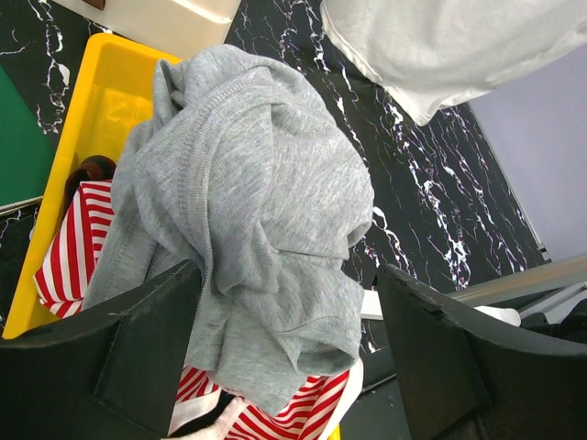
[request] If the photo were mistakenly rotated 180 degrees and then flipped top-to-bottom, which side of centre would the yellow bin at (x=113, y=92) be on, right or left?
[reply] Right.
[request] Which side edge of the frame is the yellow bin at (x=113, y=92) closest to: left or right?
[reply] Left.
